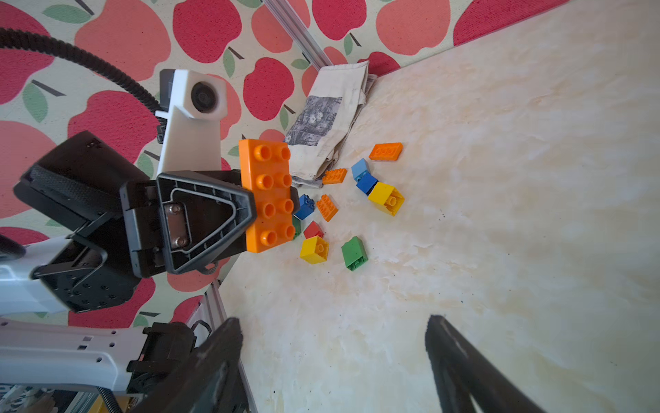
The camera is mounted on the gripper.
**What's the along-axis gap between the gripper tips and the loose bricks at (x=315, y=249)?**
25.8 centimetres more.

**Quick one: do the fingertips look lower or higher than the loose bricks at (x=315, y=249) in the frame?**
The fingertips are lower in the frame.

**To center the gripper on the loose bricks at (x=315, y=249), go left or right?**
Left!

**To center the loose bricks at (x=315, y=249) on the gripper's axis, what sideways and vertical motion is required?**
It's 3.1 centimetres left and 16.2 centimetres down in the gripper's frame.

